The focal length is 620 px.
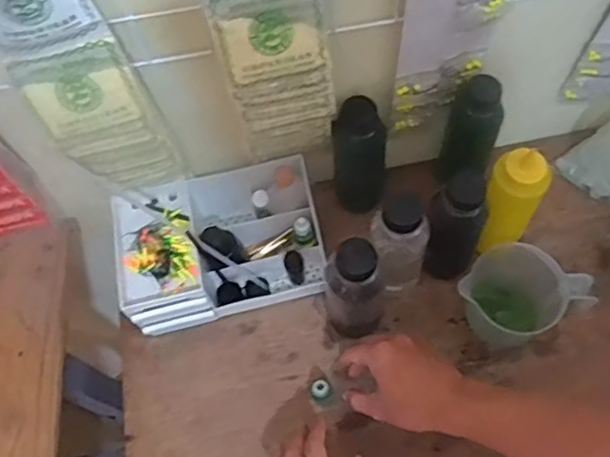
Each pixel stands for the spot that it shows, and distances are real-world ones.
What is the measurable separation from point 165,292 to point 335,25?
33.7cm

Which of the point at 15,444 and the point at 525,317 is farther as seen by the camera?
the point at 525,317

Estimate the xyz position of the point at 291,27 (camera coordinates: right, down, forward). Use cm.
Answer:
(-1.1, -16.9, 51.0)

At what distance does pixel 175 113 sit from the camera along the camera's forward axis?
0.64 metres

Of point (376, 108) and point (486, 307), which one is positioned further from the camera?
point (486, 307)

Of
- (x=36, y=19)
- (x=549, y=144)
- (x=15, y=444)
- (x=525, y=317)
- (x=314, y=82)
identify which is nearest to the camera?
(x=36, y=19)

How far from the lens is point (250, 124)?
0.61 m

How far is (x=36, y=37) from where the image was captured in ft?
1.59

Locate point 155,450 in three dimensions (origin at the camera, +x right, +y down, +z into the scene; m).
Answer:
(-0.163, 0.243, 0.701)

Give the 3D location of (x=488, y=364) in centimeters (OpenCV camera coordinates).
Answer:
(21.6, 15.9, 71.4)

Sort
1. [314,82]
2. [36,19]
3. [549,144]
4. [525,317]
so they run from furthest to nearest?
[549,144]
[525,317]
[314,82]
[36,19]

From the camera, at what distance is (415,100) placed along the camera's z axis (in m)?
0.68

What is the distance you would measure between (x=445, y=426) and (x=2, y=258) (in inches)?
20.09

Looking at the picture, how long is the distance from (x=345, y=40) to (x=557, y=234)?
39.2 cm

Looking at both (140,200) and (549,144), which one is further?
(549,144)

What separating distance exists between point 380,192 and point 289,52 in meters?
0.30

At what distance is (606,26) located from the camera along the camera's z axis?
0.63 m

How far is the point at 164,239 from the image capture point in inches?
27.97

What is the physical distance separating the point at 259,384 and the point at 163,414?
0.11 metres

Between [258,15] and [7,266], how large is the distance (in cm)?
41.6

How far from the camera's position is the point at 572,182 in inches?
31.00

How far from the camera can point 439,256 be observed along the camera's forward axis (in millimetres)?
742

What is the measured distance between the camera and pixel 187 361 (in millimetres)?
747
